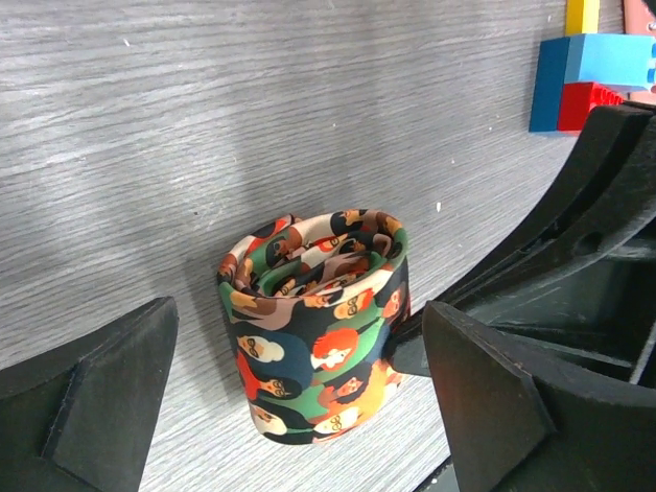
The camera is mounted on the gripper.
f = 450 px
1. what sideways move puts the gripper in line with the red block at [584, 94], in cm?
Taken left-right from the claw, the red block at [584, 94] is located 19.0 cm to the right.
